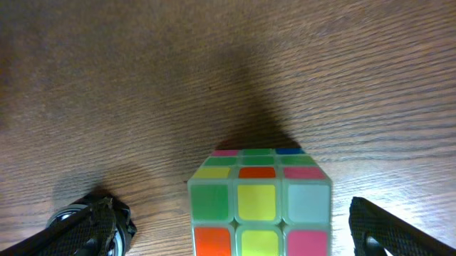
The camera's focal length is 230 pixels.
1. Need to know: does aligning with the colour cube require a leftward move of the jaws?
Nope
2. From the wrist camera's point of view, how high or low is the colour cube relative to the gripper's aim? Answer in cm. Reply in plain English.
Around 1.3 centimetres up, I think.
